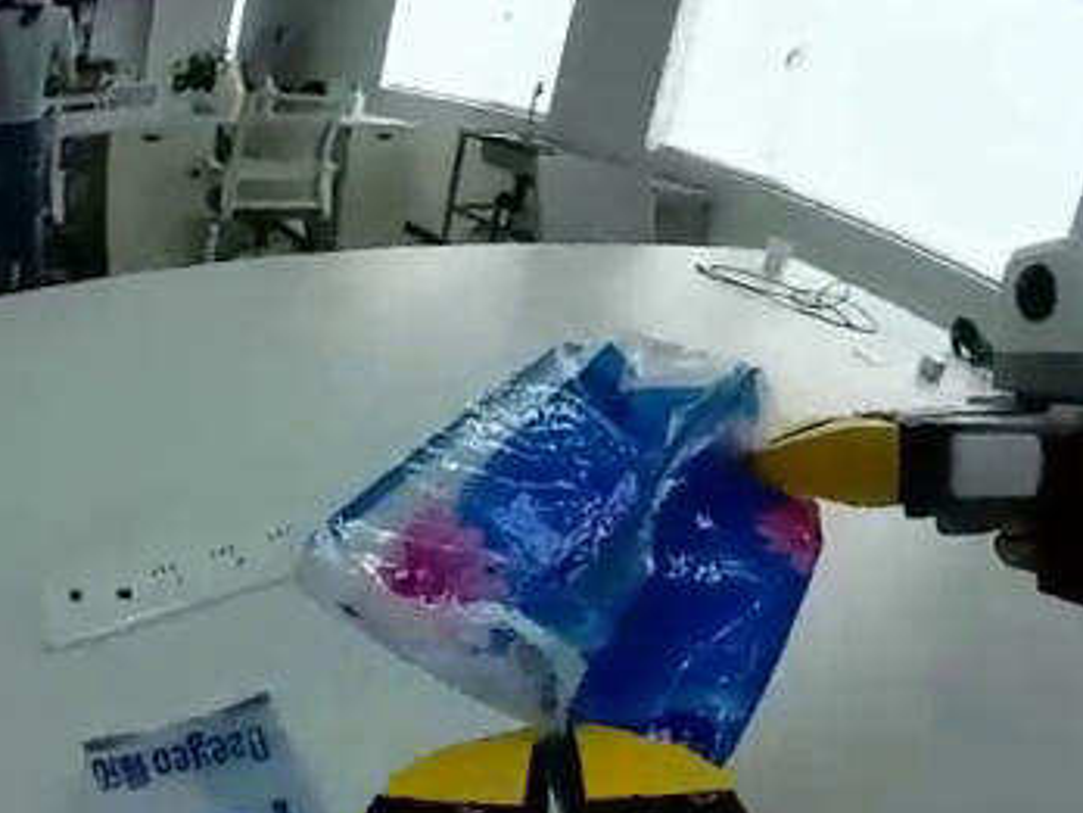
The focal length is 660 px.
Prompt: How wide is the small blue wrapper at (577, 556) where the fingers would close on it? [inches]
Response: 4.0 inches

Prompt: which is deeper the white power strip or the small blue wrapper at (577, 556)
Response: The white power strip

